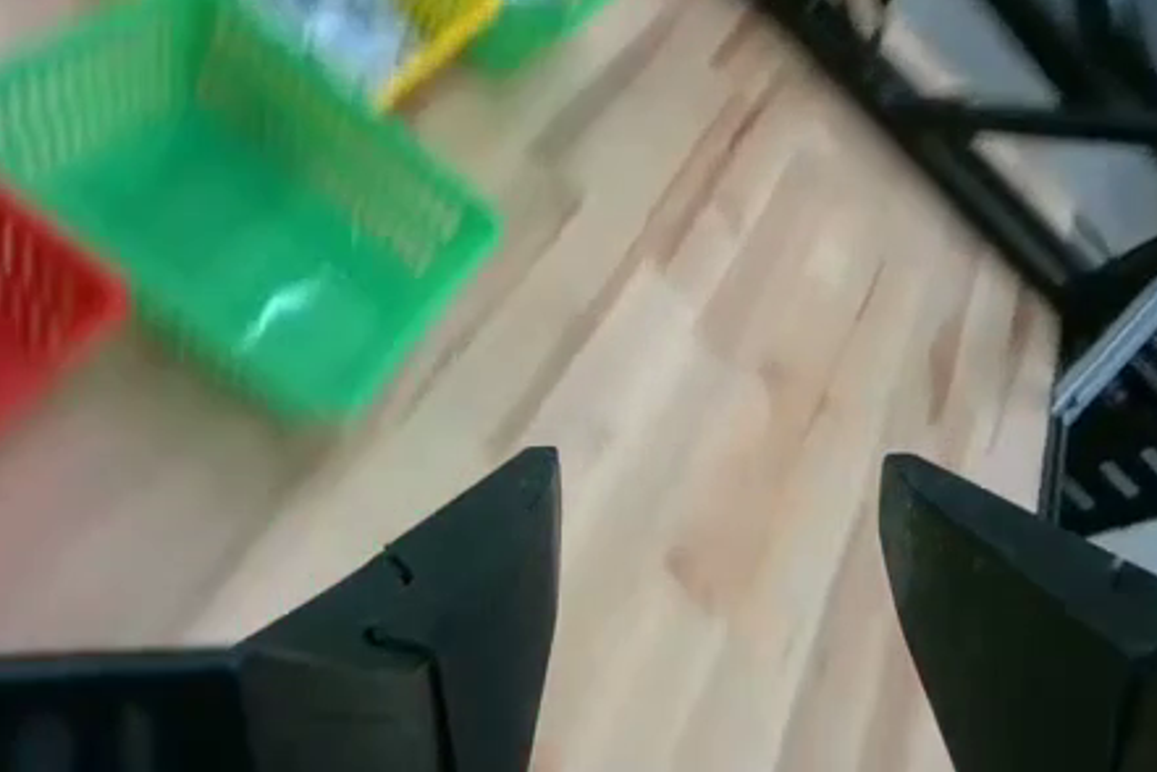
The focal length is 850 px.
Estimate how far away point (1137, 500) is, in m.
0.78
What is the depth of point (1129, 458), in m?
0.76
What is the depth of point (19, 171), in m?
0.29
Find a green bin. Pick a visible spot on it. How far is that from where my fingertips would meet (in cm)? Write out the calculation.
Where the fingertips would meet: at (731, 487), depth ~ 11.0 cm
Green bin: at (282, 221), depth ~ 34.8 cm
Forward = object depth - fingertip depth = 34.8 - 11.0 = 23.8 cm
Right of the fingertips ~ -16.3 cm
Down from the fingertips ~ -6.7 cm
Straight-line distance = sqrt(forward**2 + right**2 + down**2) = sqrt(23.8**2 + (-16.3)**2 + (-6.7)**2) = 29.6 cm
